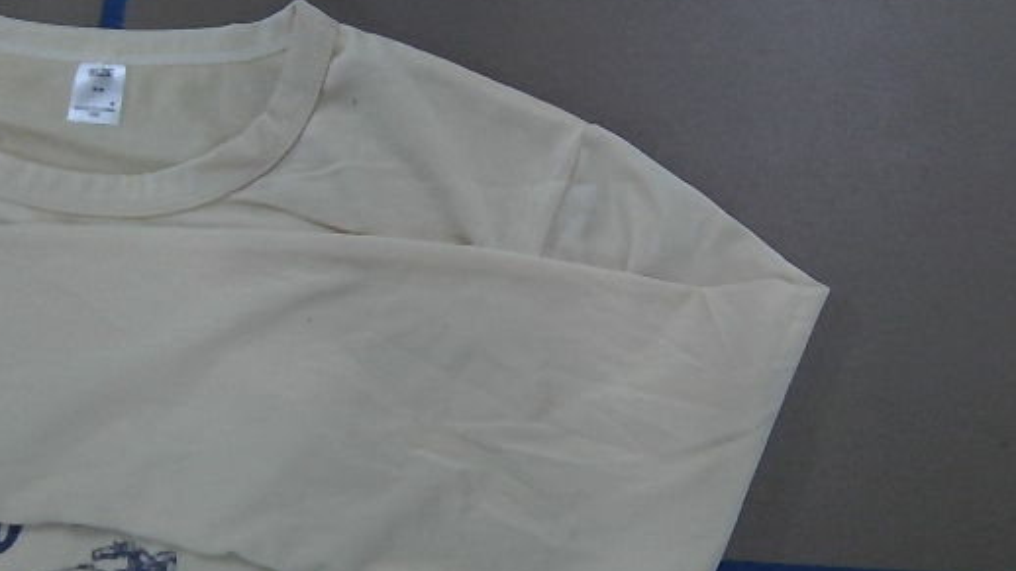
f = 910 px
width check, the label seen at (97, 93) vs 4.7 cm: is it wider
A: Yes
B: No
B: No
From the camera, how far is the label seen at (97, 93)?
A: 18.7 cm
B: 37.2 cm
B: 37.2 cm
